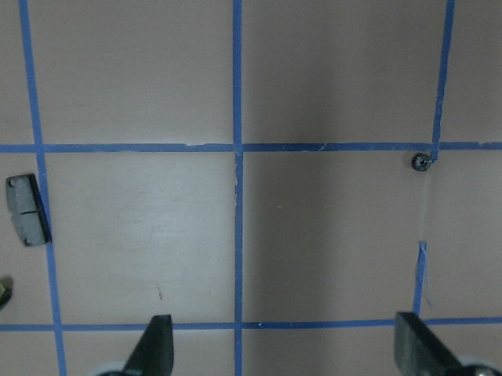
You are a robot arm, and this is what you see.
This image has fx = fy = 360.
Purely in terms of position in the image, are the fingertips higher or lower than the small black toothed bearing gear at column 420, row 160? lower
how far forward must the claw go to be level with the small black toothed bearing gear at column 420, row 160 approx. 291 mm
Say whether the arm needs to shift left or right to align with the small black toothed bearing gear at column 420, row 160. right
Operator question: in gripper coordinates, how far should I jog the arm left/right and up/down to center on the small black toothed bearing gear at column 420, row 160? 189 mm right, then 60 mm up
